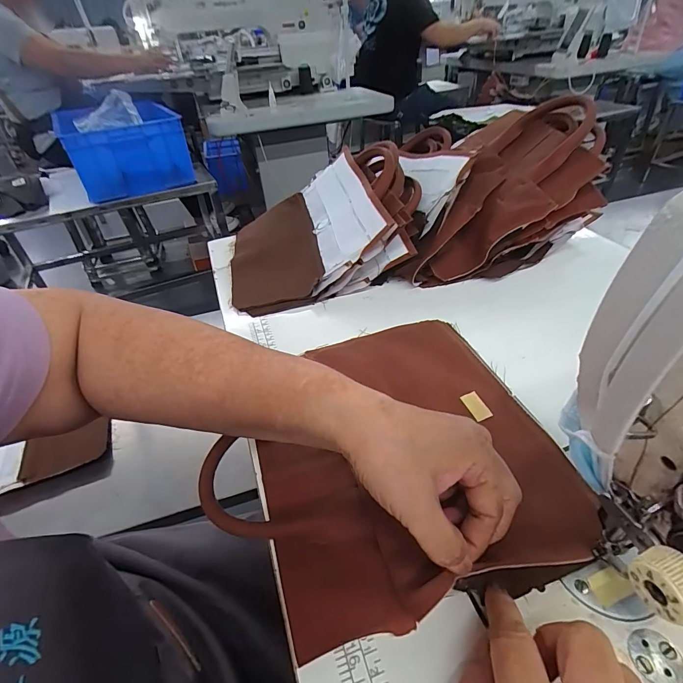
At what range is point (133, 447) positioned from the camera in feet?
2.11

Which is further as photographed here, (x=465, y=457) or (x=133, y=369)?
(x=133, y=369)

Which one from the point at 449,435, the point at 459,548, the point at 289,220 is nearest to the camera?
the point at 459,548

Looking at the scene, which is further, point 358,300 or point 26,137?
point 26,137

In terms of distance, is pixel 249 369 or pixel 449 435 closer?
pixel 449 435

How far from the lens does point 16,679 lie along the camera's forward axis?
0.517 feet

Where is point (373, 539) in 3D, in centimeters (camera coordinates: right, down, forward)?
(2.0, 12.8, 24.8)

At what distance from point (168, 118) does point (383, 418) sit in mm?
1346

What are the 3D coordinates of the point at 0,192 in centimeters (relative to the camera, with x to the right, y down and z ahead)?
(-105.0, -45.8, 118.1)

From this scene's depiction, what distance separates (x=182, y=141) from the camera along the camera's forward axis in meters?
1.28

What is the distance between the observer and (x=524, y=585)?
228 millimetres

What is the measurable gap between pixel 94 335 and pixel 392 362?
244 mm

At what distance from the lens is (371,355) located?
380 mm

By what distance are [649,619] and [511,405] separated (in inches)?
6.05

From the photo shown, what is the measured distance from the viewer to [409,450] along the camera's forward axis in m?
0.21

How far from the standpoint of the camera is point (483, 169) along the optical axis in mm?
536

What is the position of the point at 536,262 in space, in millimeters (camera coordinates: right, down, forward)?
(255, -104, 503)

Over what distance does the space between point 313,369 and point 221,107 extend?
5.210ft

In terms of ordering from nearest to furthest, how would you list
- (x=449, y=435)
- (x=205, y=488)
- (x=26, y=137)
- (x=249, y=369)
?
(x=449, y=435)
(x=249, y=369)
(x=205, y=488)
(x=26, y=137)

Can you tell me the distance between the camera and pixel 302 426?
233 mm

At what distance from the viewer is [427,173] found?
55.2cm

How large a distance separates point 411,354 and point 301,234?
0.872 ft

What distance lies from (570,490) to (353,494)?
153mm
